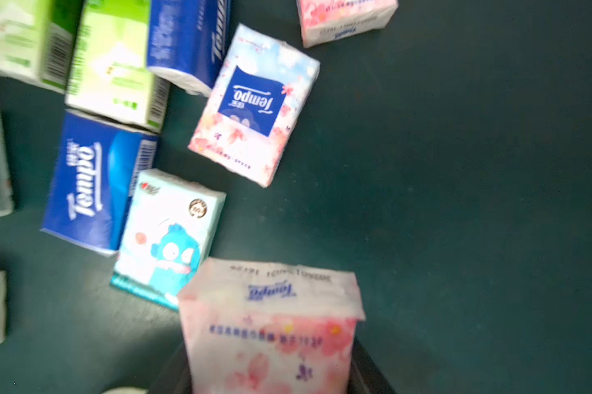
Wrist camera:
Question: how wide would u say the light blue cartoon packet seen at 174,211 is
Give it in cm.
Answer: ~5.6 cm

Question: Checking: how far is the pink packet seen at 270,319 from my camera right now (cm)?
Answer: ~7.0 cm

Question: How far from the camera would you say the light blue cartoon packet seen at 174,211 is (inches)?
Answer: ~6.8 in

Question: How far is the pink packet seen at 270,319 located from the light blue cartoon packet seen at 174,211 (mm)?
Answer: ~118 mm

